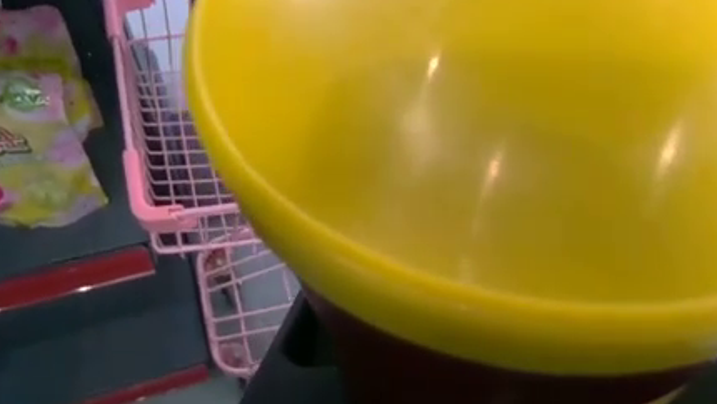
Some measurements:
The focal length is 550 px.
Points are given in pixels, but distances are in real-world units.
<question>Between point (107,319) and point (70,7), what's the distance?</question>
<answer>0.622 m or so.</answer>
<question>Let me know the depth of point (97,49).</question>
<answer>It's about 0.683 m away.</answer>
<question>Compute the depth of point (40,167) in camera coordinates.</question>
<answer>0.644 m or so.</answer>
<question>Looking at this photo, would you say point (107,319) is nearer to the camera than point (25,62)? Yes or no?</question>
<answer>No.</answer>
<question>how far between point (25,62) and point (40,167)</question>
<answer>Roughly 0.119 m in a straight line.</answer>
